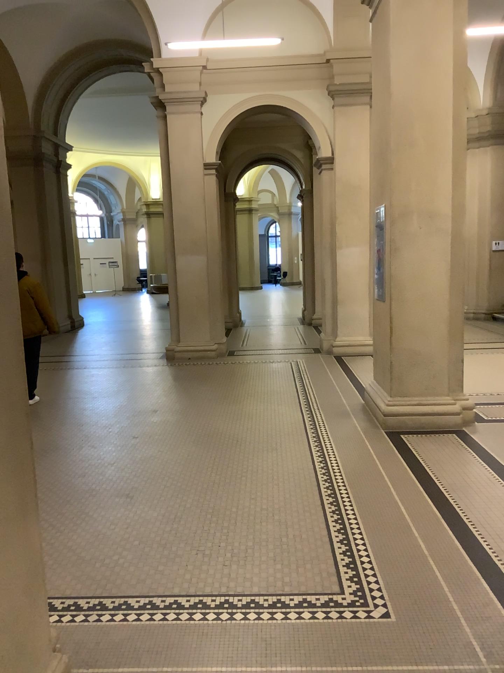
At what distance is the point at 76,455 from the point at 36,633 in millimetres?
2920

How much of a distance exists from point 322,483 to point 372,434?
1146 millimetres

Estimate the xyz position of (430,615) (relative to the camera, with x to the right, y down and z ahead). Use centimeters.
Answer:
(81, 128, 250)

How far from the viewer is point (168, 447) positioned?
484 cm

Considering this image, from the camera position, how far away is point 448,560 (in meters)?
2.94

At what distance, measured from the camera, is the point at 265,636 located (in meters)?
2.41

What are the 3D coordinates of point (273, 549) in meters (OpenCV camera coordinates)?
(0.12, 1.23, 3.11)

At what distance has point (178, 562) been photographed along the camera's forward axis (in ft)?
9.86

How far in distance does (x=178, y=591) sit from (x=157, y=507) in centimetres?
99

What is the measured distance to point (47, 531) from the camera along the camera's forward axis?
11.2 ft

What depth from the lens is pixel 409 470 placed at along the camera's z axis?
4133 mm

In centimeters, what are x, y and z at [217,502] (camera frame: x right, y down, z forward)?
(-22, 116, 375)

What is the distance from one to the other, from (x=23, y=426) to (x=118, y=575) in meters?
1.44

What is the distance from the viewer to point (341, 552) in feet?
10.0

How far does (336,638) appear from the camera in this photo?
2.38 meters

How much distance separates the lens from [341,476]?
4090mm
